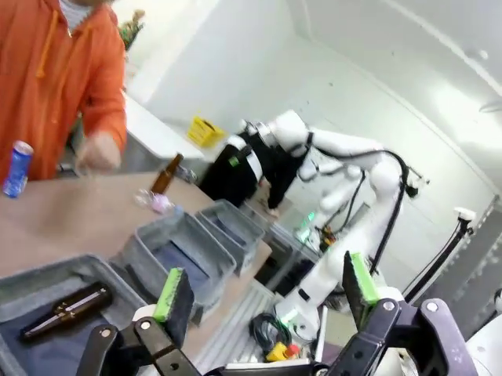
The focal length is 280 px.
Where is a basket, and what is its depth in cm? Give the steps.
Location: (206, 135)
Edges: (198, 144), (210, 124)
Apparent span = √((210 − 198)² + (144 − 124)²) = 23 px
True span ≈ 20.7 cm
Depth = focal length × true span / apparent span = 280 × 20.7 / 23 = 252.0 cm
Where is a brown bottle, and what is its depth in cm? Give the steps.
Location: (166, 175)
Edges: (155, 193), (180, 154)
Apparent span = √((180 − 155)² + (193 − 154)²) = 46 px
True span ≈ 15.9 cm
Depth = focal length × true span / apparent span = 280 × 15.9 / 46 = 96.8 cm
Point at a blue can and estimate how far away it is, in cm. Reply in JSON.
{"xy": [14, 184], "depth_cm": 48.9}
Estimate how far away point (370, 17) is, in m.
2.030
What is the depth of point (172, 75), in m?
2.162
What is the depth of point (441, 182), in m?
3.052
